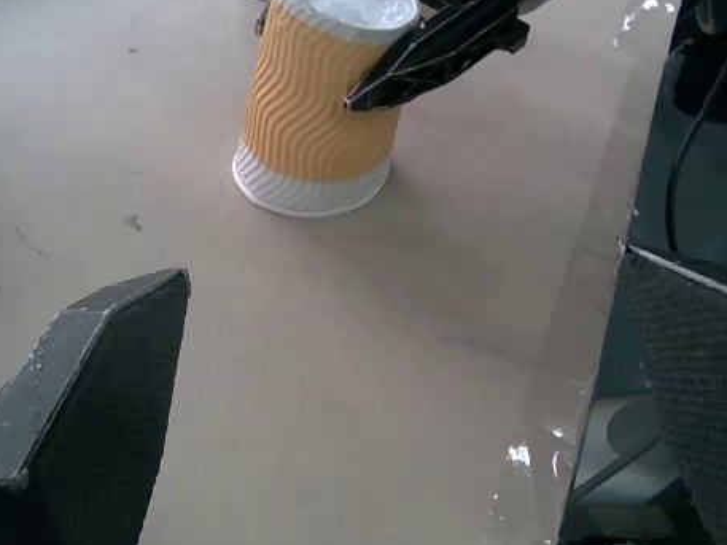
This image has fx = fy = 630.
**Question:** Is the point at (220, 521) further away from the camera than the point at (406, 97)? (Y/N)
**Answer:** N

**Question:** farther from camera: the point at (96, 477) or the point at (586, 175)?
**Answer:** point at (586, 175)

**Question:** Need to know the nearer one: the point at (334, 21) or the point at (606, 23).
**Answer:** point at (334, 21)

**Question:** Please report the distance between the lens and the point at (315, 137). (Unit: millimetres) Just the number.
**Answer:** 248

